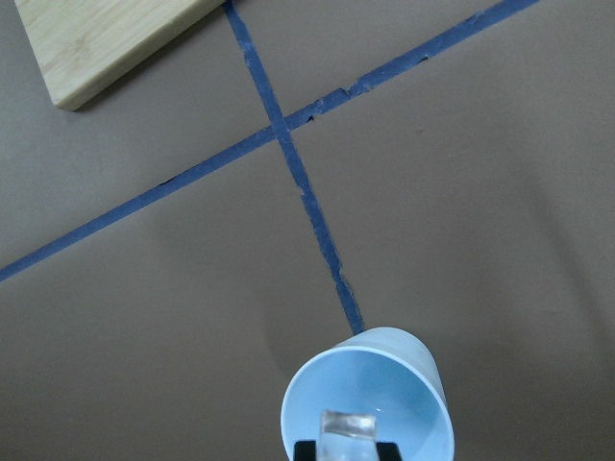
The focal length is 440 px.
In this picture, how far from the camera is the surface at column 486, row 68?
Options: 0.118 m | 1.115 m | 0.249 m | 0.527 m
0.249 m
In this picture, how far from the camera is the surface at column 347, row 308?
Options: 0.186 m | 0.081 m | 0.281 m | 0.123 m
0.281 m
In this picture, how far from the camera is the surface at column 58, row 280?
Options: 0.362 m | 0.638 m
0.362 m
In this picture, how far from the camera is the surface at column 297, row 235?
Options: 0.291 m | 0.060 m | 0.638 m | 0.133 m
0.291 m
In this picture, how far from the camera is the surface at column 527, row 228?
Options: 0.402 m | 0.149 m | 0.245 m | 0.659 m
0.245 m
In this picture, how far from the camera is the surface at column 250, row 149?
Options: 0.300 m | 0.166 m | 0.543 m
0.300 m
